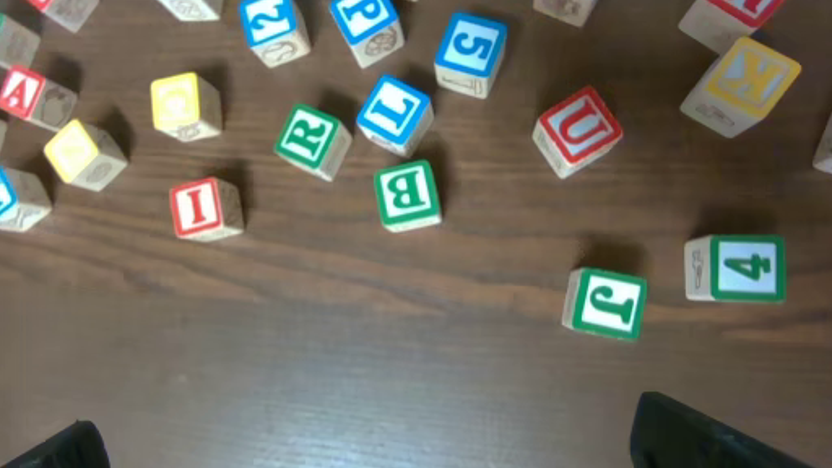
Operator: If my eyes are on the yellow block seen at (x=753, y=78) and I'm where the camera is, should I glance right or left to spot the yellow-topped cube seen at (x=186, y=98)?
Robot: left
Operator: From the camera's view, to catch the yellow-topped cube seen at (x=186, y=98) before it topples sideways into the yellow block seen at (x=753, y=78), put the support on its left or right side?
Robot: right
